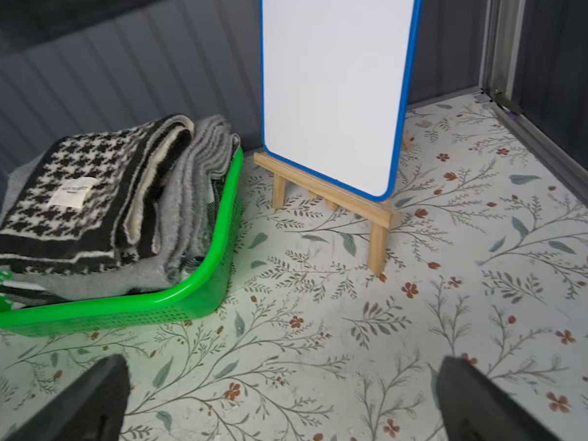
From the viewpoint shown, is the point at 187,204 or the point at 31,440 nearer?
the point at 31,440

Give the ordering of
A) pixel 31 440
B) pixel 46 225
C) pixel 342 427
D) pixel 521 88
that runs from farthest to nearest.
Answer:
pixel 521 88
pixel 46 225
pixel 342 427
pixel 31 440

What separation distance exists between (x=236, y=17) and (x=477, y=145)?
0.409m

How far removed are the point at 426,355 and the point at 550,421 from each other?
0.095 metres

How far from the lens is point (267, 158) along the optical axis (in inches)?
17.53

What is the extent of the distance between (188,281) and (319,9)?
29.1 centimetres

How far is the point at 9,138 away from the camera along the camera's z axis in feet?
1.971

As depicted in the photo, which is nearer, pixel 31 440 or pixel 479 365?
pixel 31 440

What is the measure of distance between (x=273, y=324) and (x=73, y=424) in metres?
0.326

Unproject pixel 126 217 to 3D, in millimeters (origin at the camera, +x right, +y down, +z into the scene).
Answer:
(-163, -3, 317)

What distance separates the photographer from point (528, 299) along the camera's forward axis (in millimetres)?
337

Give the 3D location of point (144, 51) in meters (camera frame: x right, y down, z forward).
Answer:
(-0.242, -0.255, 0.505)

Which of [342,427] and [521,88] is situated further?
[521,88]

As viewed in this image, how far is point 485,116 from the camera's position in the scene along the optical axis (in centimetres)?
53.4

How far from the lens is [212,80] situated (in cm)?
54.2

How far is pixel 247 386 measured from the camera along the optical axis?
355 millimetres

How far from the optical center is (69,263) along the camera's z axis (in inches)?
13.12

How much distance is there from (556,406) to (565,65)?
404 mm

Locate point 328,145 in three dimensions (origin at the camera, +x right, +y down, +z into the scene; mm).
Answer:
(38, -81, 371)

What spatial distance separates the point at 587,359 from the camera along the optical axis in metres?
0.294

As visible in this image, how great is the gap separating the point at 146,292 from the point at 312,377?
0.628 ft

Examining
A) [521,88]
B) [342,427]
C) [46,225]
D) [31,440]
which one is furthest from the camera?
[521,88]

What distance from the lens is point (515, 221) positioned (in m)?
0.397
